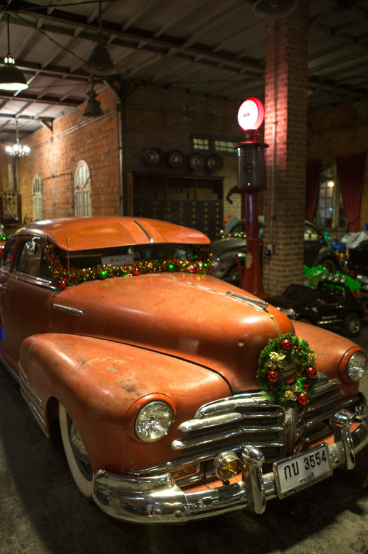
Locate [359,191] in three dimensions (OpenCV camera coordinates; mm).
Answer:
(5150, -2504, 12490)

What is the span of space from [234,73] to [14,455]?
9538 millimetres

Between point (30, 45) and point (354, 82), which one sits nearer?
point (30, 45)

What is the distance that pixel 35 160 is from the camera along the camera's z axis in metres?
16.9

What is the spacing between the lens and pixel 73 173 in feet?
43.8

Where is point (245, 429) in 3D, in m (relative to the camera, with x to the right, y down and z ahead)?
(0.29, 0.72, 2.01)

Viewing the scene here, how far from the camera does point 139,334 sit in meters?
2.49

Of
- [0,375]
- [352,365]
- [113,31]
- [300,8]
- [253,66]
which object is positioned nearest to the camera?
[352,365]

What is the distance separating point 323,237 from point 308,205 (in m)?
4.69

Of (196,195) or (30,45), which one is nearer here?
(30,45)

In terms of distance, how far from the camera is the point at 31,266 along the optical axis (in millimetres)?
3517

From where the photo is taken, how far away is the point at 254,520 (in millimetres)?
2202

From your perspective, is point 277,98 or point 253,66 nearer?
point 277,98

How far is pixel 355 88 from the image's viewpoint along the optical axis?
1127cm

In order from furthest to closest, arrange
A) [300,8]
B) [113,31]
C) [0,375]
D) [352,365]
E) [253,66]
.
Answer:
[253,66]
[113,31]
[300,8]
[0,375]
[352,365]

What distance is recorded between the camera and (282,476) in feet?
6.26

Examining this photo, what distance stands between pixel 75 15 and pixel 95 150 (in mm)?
4852

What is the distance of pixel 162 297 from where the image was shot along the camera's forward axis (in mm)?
2622

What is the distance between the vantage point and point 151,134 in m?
10.8

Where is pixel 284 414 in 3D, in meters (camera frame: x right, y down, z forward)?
(0.49, 0.67, 2.06)

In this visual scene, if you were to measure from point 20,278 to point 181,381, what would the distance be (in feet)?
7.03

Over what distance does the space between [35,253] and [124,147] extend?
25.0ft

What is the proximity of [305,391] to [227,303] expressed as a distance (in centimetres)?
63
